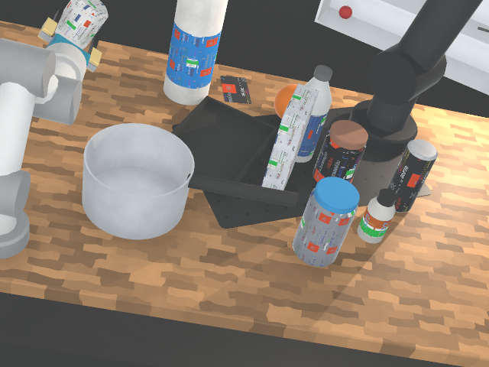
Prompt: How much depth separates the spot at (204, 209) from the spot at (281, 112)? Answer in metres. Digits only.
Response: 0.18

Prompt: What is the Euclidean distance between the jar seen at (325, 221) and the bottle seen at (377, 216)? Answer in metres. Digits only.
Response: 0.14

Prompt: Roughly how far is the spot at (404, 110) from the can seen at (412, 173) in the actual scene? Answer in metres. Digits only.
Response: 0.19

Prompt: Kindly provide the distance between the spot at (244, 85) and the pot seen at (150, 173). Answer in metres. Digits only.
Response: 0.35

